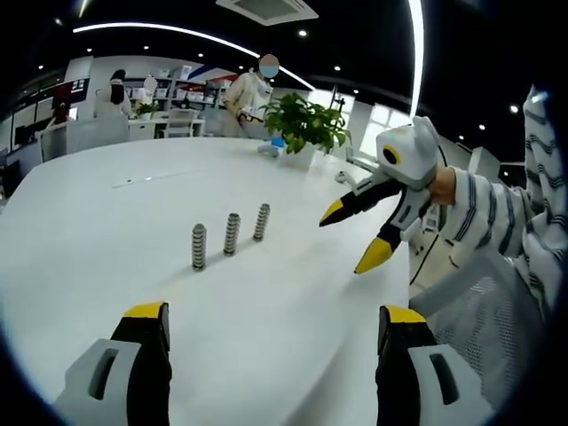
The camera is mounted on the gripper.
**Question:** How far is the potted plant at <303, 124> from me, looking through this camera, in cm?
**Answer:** Approximately 68.1cm.

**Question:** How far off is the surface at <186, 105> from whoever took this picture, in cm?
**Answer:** Approximately 406.4cm.

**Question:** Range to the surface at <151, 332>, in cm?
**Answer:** Approximately 6.1cm.

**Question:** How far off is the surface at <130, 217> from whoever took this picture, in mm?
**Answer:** Approximately 237mm.

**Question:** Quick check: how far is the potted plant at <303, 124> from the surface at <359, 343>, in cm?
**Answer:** Approximately 73.6cm.

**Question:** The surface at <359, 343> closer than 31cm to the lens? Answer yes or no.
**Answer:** Yes.

